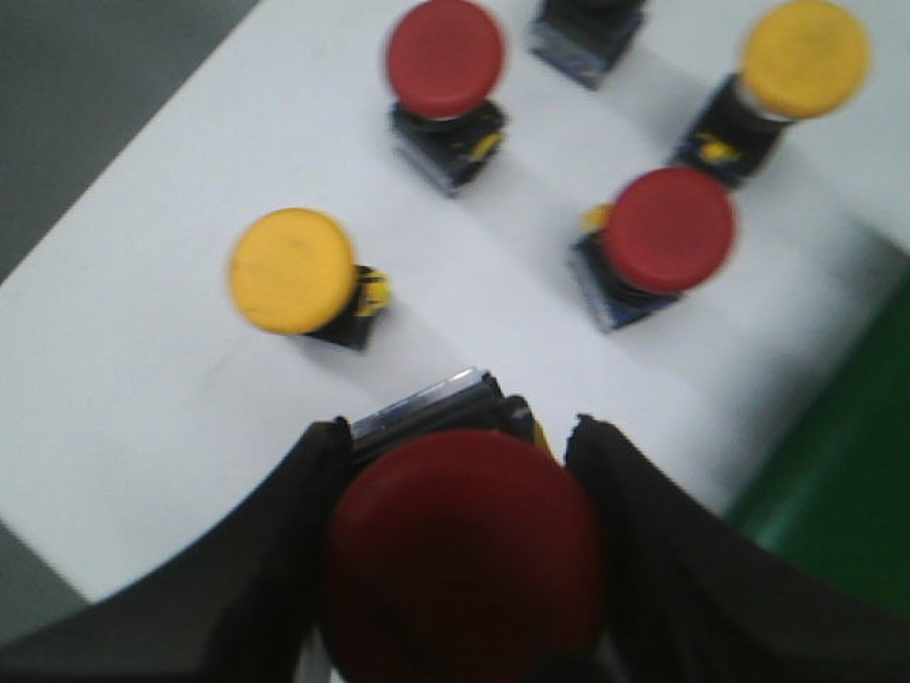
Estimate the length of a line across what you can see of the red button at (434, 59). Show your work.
Actual size ≈ 3.5 cm
Edge pixels: (387, 59), (502, 59)
Size in the image = 502 - 387 = 115 px
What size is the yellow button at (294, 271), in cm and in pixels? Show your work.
Actual size ≈ 3.7 cm
Edge pixels: (229, 271), (356, 271)
Size in the image = 356 - 229 = 127 px
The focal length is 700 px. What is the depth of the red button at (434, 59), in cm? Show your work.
Distance = focal length * actual size / size in the image = 700 * 3.5 / 115 = 21.3 cm
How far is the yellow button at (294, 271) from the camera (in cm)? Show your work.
Distance = focal length * actual size / size in the image = 700 * 3.7 / 127 = 20.4 cm
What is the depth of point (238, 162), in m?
0.29
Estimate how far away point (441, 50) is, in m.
0.21
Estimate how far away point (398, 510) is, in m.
0.09
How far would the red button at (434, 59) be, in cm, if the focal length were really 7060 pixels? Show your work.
Distance = focal length * actual size / size in the image = 7060 * 3.5 / 115 = 214.9 cm
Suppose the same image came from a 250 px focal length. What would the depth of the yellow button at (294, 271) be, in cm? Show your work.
Distance = focal length * actual size / size in the image = 250 * 3.7 / 127 = 7.3 cm
